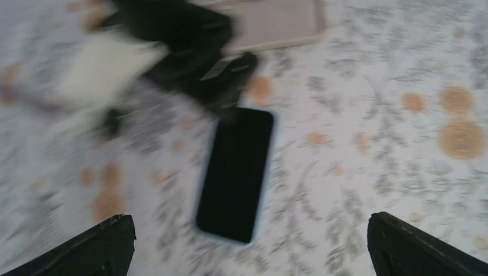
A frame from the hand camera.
**Question:** Tell me which way, left or right, the TCP should go for the phone case at (210, 236).
**Answer:** left

**Question:** Along the approach axis only, how far from the fingertips to the phone case at (210, 236), in mm?
**Answer:** 133 mm

**Question:** Identify whether the end effector should move up or down in the wrist image to point at the phone case at (210, 236).
**Answer:** down

